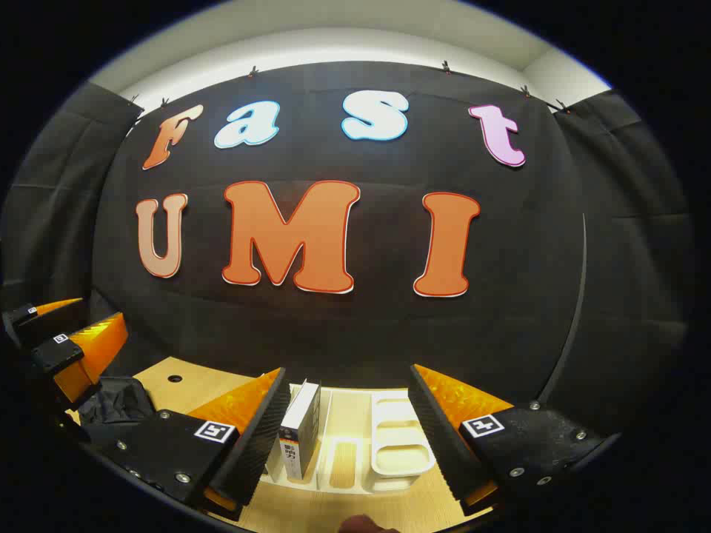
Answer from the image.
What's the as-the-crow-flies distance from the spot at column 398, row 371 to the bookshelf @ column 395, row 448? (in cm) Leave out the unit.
38.6
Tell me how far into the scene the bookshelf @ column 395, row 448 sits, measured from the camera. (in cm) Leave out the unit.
25.9
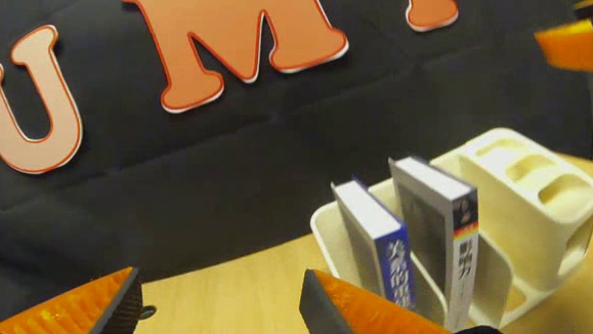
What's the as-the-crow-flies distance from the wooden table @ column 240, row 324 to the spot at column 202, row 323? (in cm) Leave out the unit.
7.9
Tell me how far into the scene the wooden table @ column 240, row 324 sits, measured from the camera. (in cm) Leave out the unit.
50.7
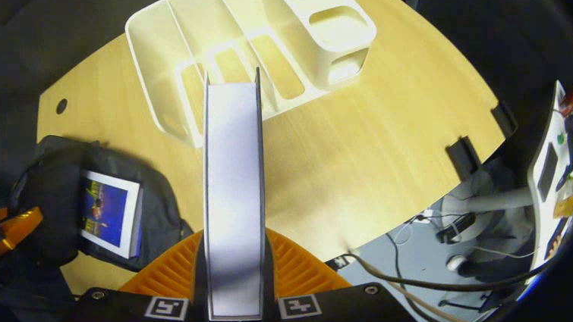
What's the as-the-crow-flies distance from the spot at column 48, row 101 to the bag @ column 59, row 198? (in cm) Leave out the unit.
52.7
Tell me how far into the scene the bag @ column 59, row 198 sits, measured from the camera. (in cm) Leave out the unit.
26.5
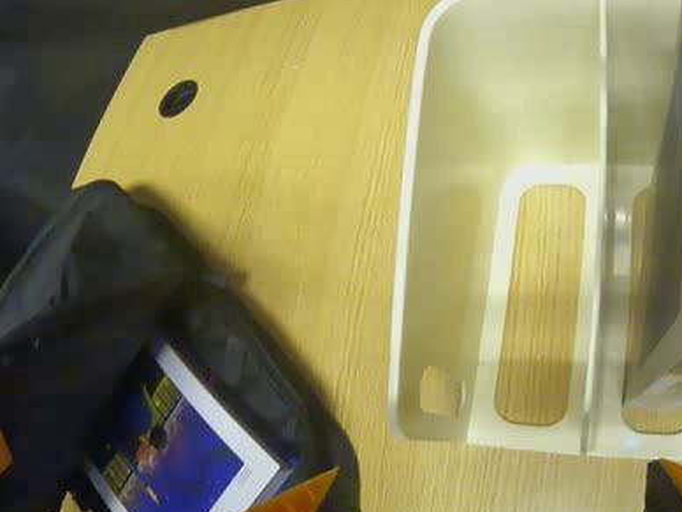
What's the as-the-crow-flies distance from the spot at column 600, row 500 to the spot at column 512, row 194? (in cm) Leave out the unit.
23.7
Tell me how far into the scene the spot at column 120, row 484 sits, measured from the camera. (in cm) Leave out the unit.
39.8
